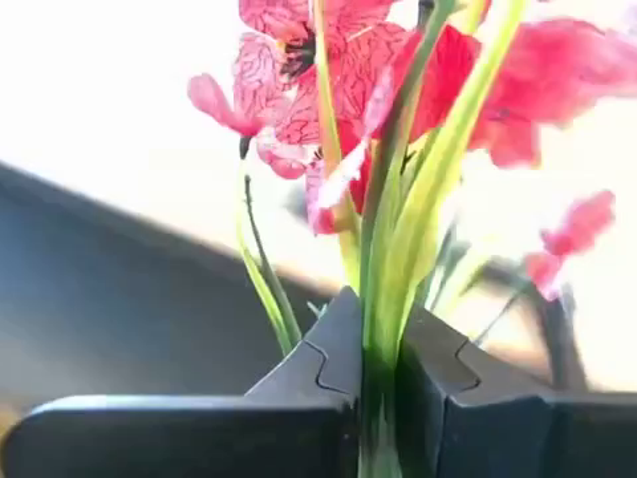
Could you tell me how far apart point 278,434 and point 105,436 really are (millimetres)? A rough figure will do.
14
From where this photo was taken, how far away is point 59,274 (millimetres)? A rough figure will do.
357
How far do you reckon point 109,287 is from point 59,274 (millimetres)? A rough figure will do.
51
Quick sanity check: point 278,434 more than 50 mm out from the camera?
No
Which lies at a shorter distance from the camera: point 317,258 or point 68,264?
point 317,258
